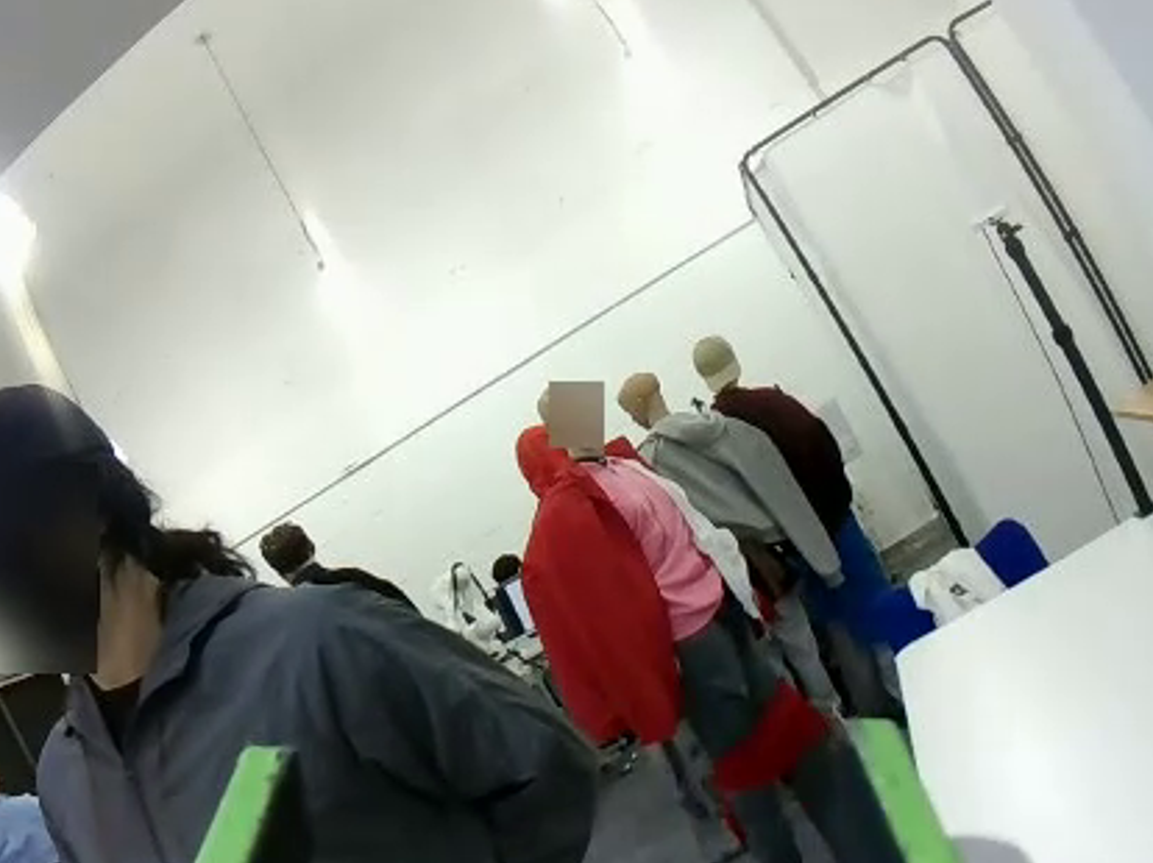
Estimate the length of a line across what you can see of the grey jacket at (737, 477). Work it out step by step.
Physical size ≈ 81.0 cm
Opposite edges: (667, 415), (840, 569)
Size in the image = √((840 − 667)² + (569 − 415)²) = 232 px
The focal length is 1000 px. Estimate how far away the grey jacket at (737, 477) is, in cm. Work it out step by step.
Distance from the camera = focal length × physical size / size in the image = 1000 × 81.0 / 232 = 349.1 cm
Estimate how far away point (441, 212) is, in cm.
652.0
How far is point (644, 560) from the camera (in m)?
2.508
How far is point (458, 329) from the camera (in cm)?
661.9
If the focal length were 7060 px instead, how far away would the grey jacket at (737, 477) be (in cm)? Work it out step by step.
Distance from the camera = focal length × physical size / size in the image = 7060 × 81.0 / 232 = 2464.9 cm
